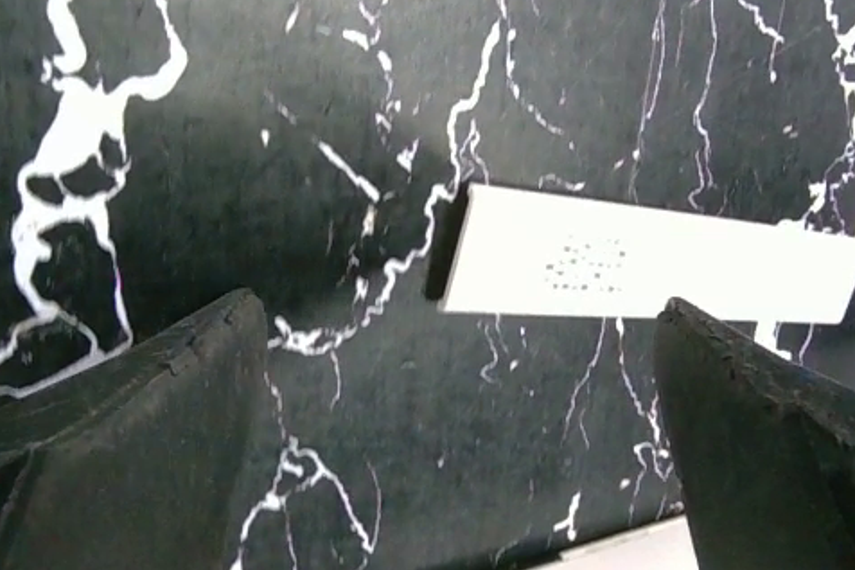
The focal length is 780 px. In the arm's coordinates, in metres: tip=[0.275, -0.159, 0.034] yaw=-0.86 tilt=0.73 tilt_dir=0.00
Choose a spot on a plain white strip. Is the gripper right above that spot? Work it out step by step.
Plain white strip: pixel (559, 254)
Spot straight below the gripper: (408, 271)
Error right in the picture ~ 0.038 m
Error up in the picture ~ -0.002 m
Picture right, in the arm's axes = (cos(yaw), sin(yaw)) = (cos(-0.86), sin(-0.86)) = (0.652, -0.758)
Picture up, in the arm's axes = (-sin(yaw), cos(yaw)) = (0.758, 0.652)
Move = error right * picture right + error up * picture up = 0.038 * (0.652, -0.758) + (-0.002) * (0.758, 0.652) = (0.023, -0.030) m
Goal = tip + move = (0.275, -0.159) + (0.023, -0.030) = (0.298, -0.189) m
Distance to move = sqrt(0.023**2 + (-0.030)**2) = 0.038 m
Lined up (within 0.02 m)? 0.038 >= 0.02, so no
